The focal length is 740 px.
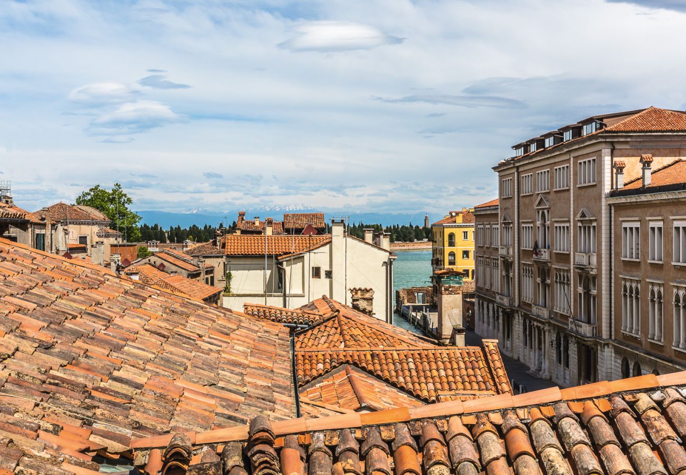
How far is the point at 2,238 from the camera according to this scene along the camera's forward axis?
1033cm

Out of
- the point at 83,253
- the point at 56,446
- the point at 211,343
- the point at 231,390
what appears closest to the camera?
the point at 56,446

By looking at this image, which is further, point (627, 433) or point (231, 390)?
point (231, 390)

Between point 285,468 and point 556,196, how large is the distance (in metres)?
35.9

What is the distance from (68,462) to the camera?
12.8ft

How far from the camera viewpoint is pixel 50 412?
15.0 ft

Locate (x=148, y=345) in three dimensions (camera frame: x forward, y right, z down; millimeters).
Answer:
(7441, -1956, 1083)

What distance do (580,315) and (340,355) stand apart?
22566mm

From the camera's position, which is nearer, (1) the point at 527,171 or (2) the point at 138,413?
(2) the point at 138,413

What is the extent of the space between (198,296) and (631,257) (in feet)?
56.4

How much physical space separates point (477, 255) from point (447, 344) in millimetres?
36517

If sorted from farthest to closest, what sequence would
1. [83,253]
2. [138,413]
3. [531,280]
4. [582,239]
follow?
[83,253], [531,280], [582,239], [138,413]

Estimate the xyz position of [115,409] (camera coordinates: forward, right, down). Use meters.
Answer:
(5.18, -1.59, 1.20)

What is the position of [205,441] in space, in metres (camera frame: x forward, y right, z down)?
(4.50, -0.83, 1.24)

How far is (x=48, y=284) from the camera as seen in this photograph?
27.1 feet

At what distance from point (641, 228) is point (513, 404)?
2636 centimetres

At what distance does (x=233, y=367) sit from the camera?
7988 millimetres

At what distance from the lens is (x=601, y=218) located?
3194 centimetres

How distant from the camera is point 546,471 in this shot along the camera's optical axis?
169 inches

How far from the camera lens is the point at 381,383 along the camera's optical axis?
1437 centimetres

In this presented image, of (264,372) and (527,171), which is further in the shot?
(527,171)

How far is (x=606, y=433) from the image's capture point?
450cm

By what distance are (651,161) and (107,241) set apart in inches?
1608
